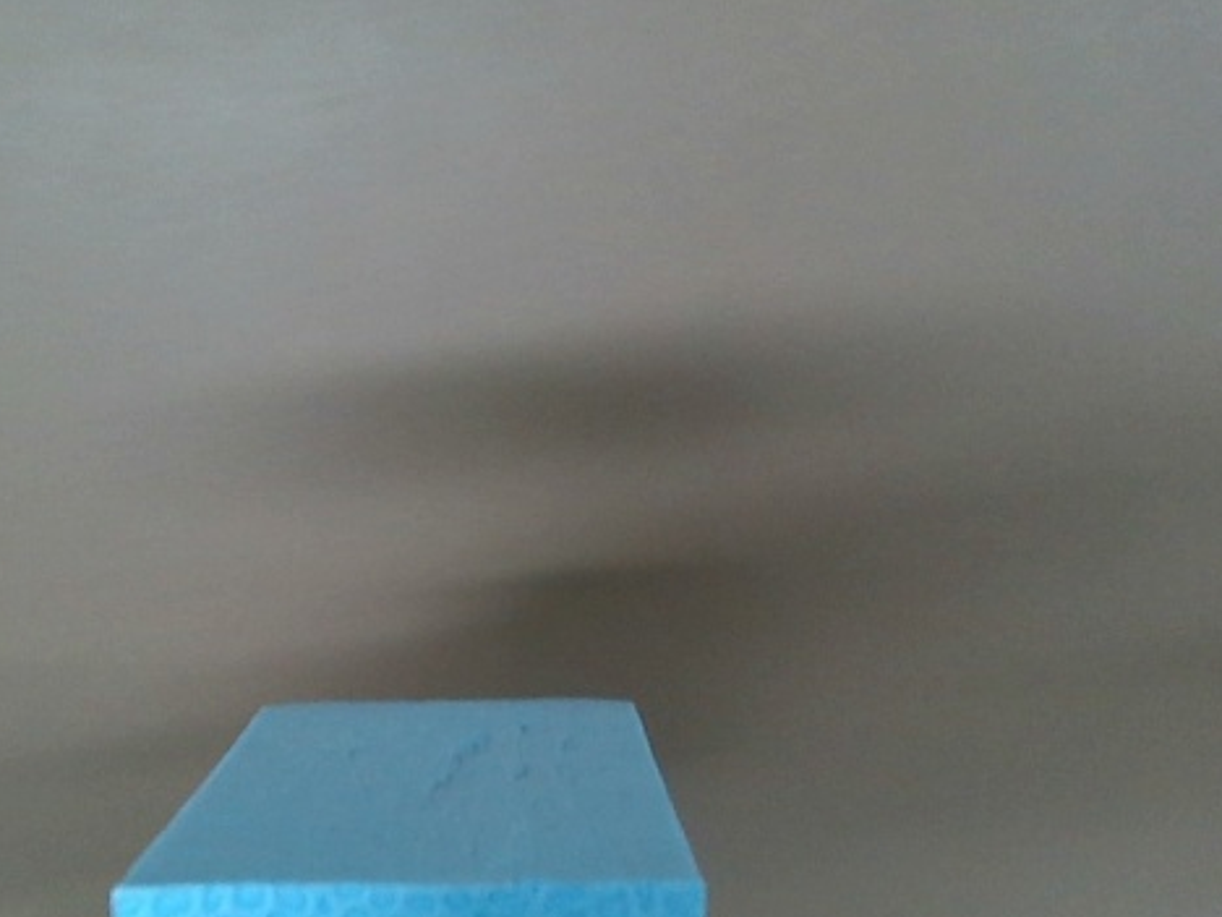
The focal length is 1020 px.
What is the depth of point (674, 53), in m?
0.257
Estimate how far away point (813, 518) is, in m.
0.295
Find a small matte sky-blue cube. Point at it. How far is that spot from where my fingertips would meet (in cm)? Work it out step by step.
Where the fingertips would meet: pixel (446, 869), depth ~ 16.4 cm
Small matte sky-blue cube: pixel (382, 866), depth ~ 10.4 cm
Forward = object depth - fingertip depth = 10.4 - 16.4 = -6.0 cm
Right of the fingertips ~ -0.3 cm
Down from the fingertips ~ -2.3 cm
Total distance = sqrt(forward**2 + right**2 + down**2) = sqrt((-6.0)**2 + (-0.3)**2 + (-2.3)**2) = 6.4 cm
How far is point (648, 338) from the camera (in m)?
0.278
